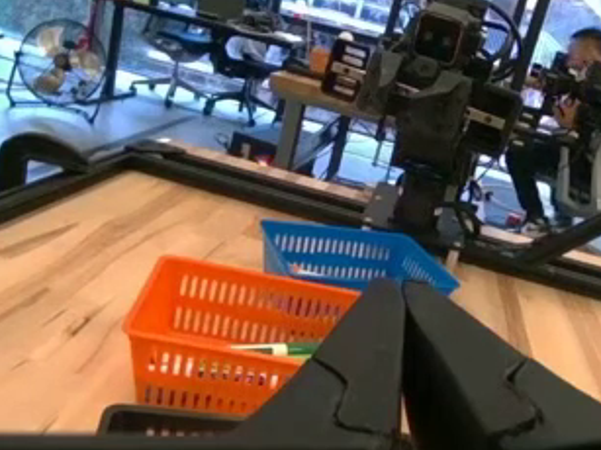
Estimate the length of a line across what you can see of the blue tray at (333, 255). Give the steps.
True size ≈ 15.9 cm
Edge pixels: (264, 249), (443, 268)
Size in pixels = √((443 - 264)² + (268 - 249)²) = 180 px
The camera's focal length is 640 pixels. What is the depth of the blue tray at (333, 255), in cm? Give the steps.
Distance = focal length · true size / size in pixels = 640 · 15.9 / 180 = 56.5 cm
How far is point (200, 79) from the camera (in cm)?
413.8
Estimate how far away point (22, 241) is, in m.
0.543
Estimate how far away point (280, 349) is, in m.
0.430
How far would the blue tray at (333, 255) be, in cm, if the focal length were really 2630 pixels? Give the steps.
Distance = focal length · true size / size in pixels = 2630 · 15.9 / 180 = 232.3 cm
